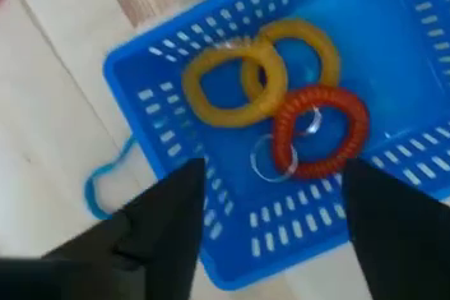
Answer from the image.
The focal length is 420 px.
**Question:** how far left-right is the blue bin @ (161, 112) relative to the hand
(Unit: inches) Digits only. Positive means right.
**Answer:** -1.8

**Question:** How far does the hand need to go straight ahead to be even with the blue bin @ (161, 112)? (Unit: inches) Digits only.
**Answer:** 3.3

